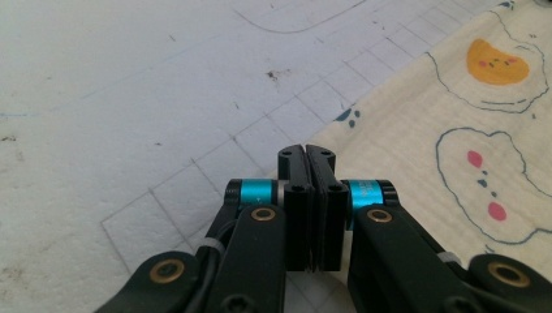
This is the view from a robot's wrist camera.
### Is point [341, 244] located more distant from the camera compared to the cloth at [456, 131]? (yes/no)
no

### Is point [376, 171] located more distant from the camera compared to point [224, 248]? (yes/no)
yes

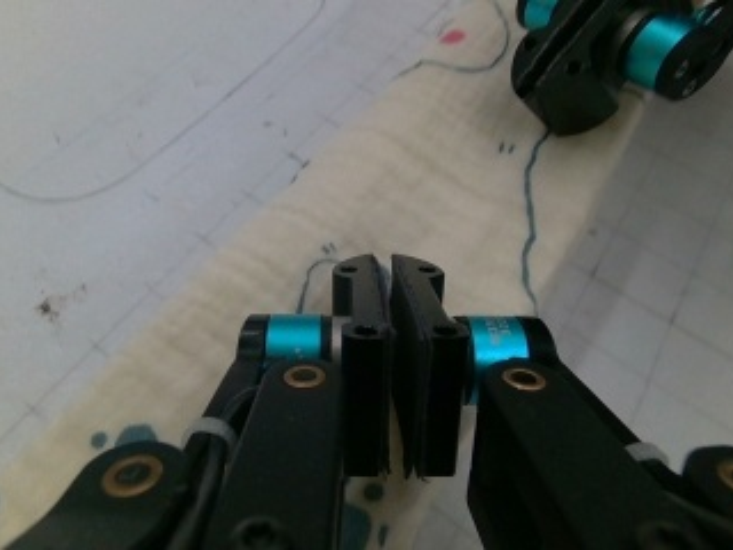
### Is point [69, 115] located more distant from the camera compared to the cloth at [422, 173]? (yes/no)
yes

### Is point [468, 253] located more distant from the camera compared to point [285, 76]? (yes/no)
no

